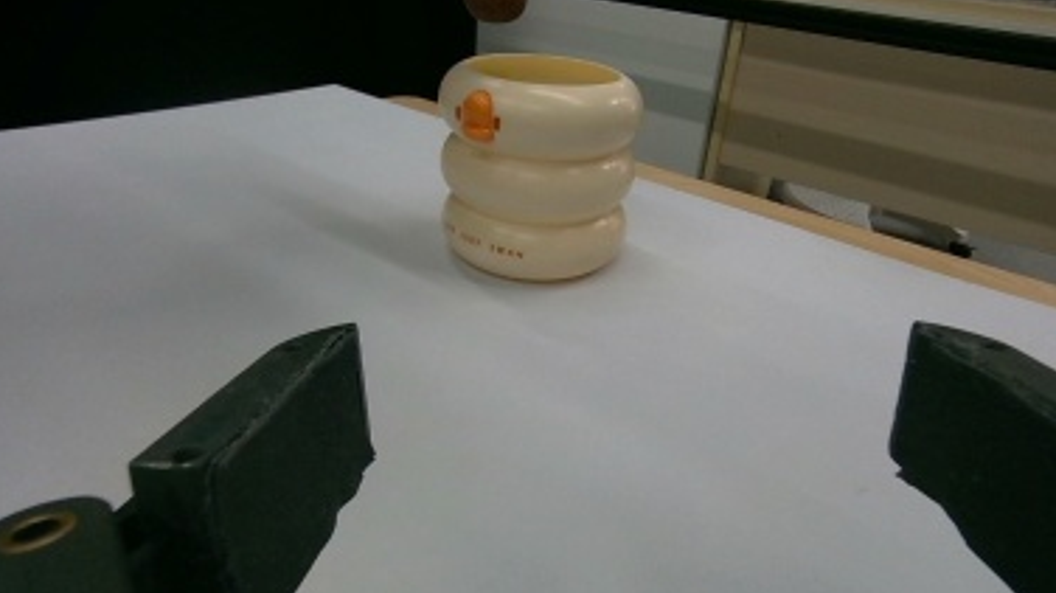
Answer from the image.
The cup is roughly 9.7 centimetres across.
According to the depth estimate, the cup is 29.0 centimetres from the camera.
